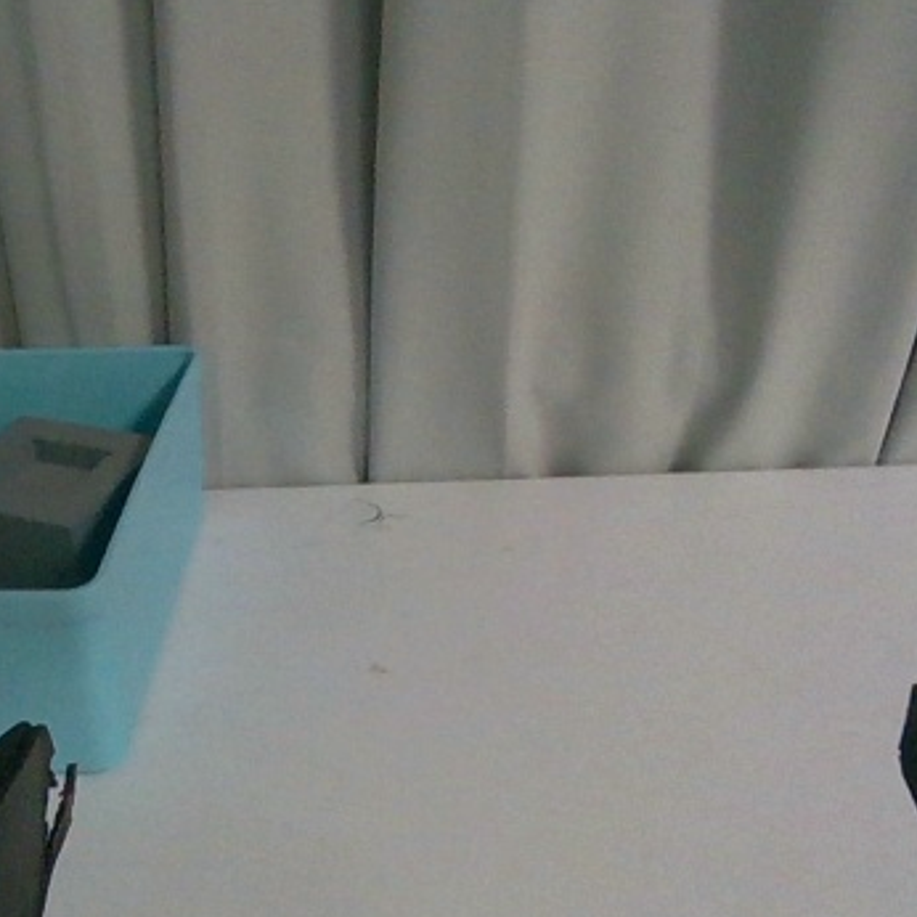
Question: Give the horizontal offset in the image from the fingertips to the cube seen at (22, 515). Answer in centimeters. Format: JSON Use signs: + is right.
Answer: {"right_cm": -15.9}

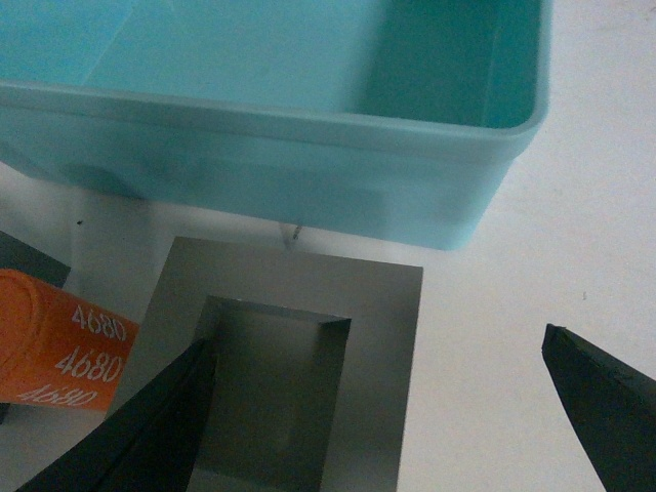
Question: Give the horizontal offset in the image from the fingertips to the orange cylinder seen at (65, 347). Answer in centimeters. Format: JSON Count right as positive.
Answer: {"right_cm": -11.0}

